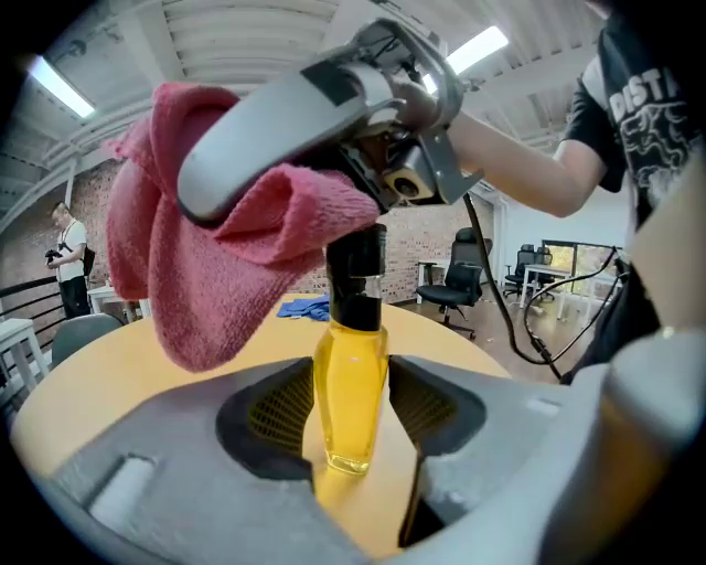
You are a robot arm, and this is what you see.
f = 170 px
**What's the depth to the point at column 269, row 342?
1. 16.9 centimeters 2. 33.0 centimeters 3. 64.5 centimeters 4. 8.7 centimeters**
2

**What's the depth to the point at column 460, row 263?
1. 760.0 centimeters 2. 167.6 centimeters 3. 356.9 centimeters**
2

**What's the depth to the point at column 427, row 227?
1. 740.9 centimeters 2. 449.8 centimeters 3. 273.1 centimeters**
3

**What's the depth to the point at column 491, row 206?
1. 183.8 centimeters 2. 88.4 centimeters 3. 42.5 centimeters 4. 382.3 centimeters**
4

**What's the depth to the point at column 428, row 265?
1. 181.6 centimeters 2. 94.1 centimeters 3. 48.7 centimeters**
1

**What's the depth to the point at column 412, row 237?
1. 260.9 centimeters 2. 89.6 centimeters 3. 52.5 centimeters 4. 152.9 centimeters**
1

